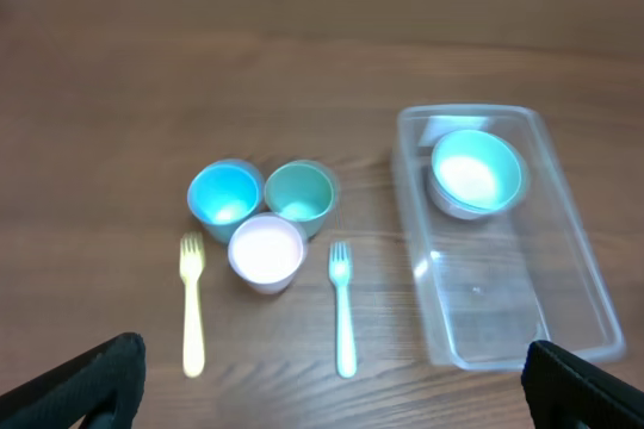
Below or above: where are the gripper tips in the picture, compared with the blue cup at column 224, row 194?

below

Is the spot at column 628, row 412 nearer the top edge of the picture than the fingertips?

no

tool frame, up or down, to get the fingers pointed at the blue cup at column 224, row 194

down

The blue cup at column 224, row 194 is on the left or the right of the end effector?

left

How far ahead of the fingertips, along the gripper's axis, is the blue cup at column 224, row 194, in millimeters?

360

